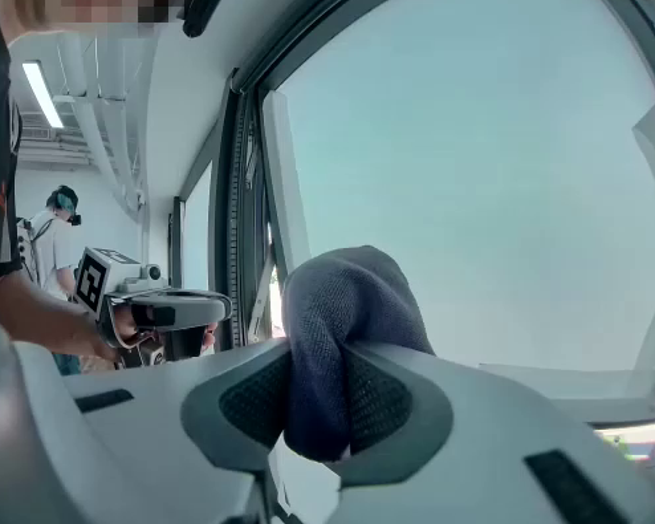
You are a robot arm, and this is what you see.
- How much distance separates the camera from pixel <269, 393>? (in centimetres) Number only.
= 8.1
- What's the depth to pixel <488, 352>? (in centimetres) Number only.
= 25.6
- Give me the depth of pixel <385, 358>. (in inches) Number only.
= 3.1
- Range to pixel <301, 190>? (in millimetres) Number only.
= 472
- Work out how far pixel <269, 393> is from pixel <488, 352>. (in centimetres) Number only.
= 34.0
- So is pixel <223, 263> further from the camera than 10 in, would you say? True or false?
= true
